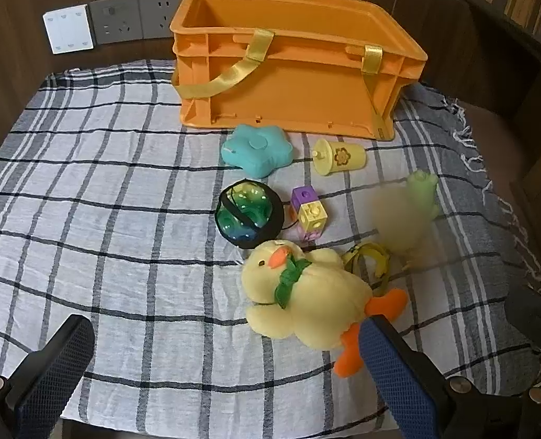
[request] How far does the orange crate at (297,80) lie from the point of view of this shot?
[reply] 34 centimeters.
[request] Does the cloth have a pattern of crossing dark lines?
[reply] Yes, dark lines cross over the light cloth.
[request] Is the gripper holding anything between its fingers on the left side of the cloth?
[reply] No, that area is empty.
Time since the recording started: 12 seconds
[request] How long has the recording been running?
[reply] The recording has been running for 12 seconds.
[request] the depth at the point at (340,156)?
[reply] 35 centimeters.
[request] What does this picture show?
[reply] A yellow plush duck and several small colorful objects lie on a checked cloth in front of an orange bin, with dark gripper fingers at the bottom edge.
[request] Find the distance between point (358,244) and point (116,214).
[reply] 25 centimeters.
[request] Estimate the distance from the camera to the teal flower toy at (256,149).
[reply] 35 centimeters.
